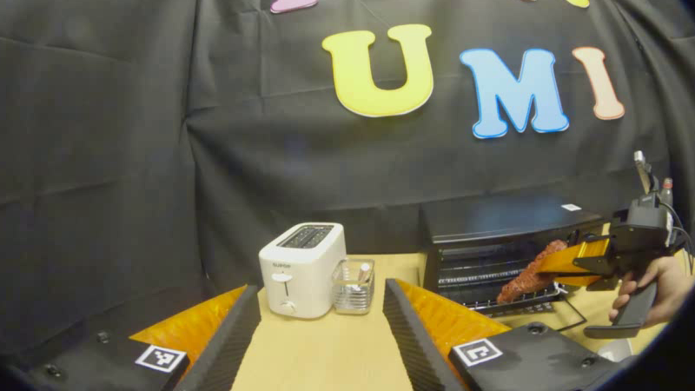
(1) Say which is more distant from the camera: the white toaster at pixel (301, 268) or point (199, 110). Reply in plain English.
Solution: As for the white toaster at pixel (301, 268) and point (199, 110), the farther away is point (199, 110).
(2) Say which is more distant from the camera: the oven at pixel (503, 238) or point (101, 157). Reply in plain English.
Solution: As for the oven at pixel (503, 238) and point (101, 157), the farther away is point (101, 157).
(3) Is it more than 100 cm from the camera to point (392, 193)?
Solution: Nope.
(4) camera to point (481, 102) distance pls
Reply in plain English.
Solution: Point (481, 102) appears at a camera distance of 742 mm.
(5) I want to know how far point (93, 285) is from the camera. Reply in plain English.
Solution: Point (93, 285) sits 453 mm from the camera.
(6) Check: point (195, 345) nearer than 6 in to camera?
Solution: Yep.
